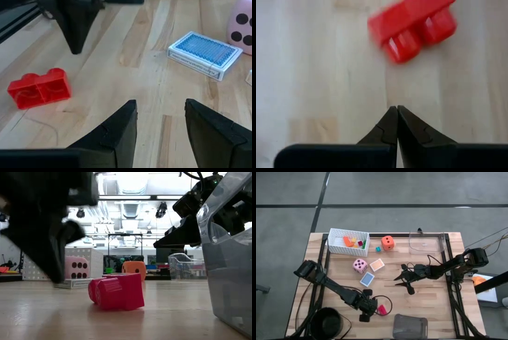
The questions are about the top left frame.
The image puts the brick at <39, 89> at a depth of 9 inches.
